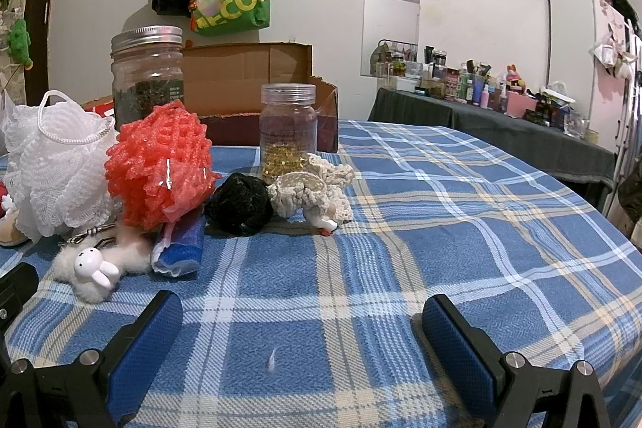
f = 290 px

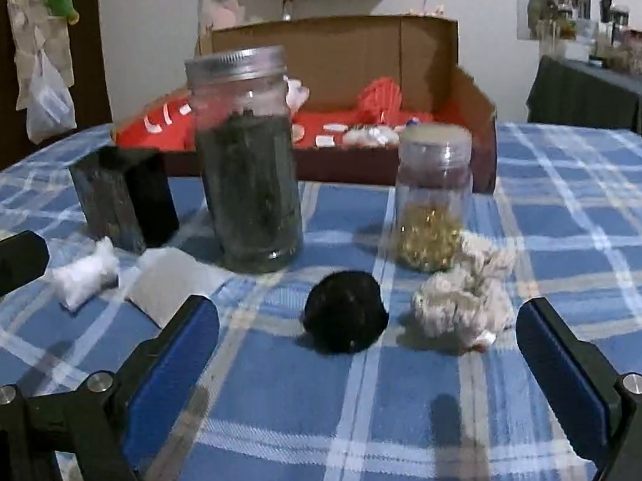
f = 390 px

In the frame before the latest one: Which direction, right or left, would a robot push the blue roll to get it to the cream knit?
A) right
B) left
A)
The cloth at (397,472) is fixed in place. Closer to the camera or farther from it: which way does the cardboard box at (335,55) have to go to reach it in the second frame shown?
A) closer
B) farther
A)
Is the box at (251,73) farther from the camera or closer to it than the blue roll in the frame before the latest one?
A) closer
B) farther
B)
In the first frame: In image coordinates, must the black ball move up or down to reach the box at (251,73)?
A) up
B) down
A)
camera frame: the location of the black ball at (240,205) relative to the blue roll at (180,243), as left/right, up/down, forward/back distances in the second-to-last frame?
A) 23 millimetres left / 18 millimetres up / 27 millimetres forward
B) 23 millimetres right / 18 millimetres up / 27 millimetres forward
B)
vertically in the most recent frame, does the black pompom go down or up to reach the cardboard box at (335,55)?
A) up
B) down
A)
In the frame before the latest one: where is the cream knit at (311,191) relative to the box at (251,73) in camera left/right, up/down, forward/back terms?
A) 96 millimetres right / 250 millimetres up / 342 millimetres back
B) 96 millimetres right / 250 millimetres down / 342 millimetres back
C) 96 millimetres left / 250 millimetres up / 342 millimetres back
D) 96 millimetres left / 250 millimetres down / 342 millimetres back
B)
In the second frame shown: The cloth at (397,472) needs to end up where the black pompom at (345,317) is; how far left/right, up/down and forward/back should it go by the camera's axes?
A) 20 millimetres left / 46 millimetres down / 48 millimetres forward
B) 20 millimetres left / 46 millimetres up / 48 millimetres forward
B)
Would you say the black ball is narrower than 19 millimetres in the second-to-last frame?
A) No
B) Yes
A)
